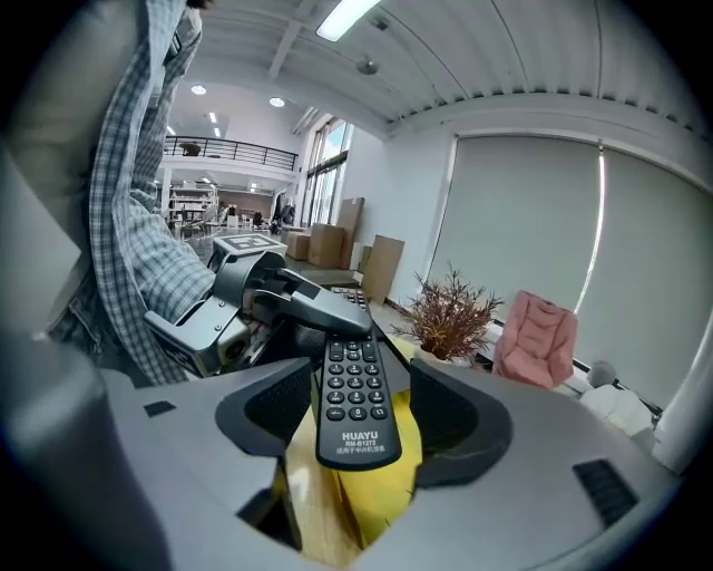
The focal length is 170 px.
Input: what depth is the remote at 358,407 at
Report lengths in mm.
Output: 102 millimeters.
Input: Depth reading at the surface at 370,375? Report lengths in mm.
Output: 128 millimeters.
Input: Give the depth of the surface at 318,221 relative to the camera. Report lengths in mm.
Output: 5326 millimeters.
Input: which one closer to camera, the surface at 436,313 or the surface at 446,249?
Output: The surface at 436,313.
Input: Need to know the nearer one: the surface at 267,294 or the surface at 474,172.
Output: The surface at 267,294.
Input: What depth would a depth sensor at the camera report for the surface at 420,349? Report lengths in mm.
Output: 386 millimeters.
